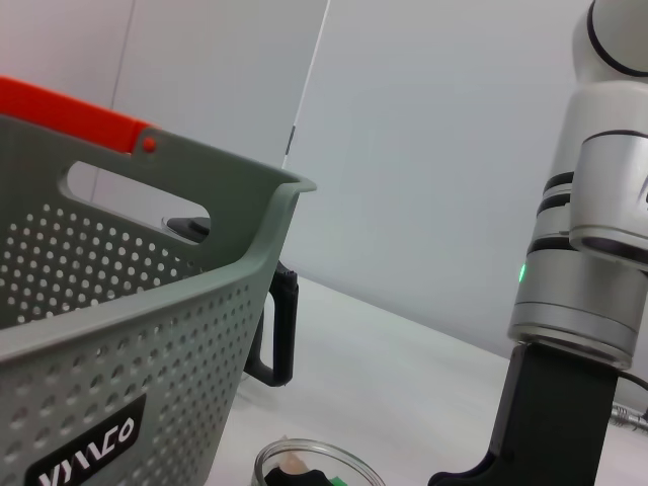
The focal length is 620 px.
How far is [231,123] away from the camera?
891 millimetres

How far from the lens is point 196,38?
890 mm

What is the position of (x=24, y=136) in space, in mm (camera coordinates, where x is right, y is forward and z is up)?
(-189, 403, 72)

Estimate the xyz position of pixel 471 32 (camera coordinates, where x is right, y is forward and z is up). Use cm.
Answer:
(19.3, 78.1, 26.9)

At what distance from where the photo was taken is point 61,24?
0.834 m

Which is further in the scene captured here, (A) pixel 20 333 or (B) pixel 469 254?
(B) pixel 469 254

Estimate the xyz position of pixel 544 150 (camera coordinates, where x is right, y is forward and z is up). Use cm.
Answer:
(28.1, 77.1, 12.0)

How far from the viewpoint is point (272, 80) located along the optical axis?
2.834ft

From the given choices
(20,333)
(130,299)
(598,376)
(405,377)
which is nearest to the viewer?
(20,333)

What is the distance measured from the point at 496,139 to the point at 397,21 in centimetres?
20.0

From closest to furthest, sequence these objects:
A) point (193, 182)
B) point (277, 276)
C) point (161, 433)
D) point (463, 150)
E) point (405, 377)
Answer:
point (161, 433) < point (193, 182) < point (277, 276) < point (405, 377) < point (463, 150)

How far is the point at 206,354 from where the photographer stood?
269 mm

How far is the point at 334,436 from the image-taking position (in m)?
0.468

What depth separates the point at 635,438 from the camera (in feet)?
2.110

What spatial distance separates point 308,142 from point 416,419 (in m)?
0.449

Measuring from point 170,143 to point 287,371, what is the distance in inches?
7.41

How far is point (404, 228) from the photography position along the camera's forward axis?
834mm

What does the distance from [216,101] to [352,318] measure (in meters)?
0.379

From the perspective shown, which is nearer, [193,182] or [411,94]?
[193,182]

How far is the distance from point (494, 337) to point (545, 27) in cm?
39.3

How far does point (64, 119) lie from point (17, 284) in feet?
0.375

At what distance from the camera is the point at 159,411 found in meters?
0.242
